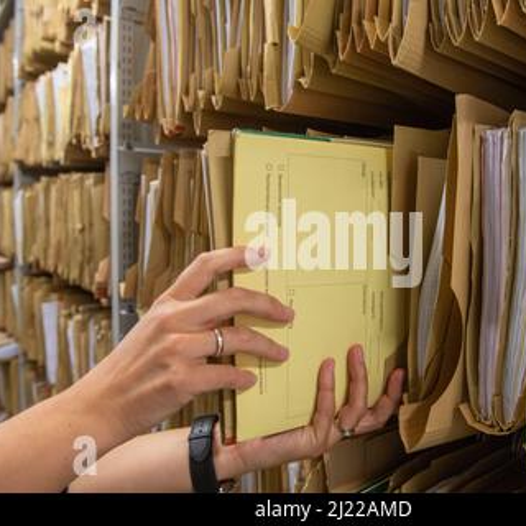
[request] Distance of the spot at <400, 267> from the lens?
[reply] Approximately 0.879 metres
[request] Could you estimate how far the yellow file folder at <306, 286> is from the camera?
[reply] Approximately 0.810 metres
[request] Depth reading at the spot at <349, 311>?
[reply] Approximately 0.842 metres
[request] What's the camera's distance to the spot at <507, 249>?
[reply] Approximately 0.754 metres
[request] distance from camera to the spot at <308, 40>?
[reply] Approximately 0.830 metres
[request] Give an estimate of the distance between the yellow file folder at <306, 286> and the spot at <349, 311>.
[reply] Approximately 0.065 metres
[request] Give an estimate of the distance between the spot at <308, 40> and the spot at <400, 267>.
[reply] Approximately 0.283 metres
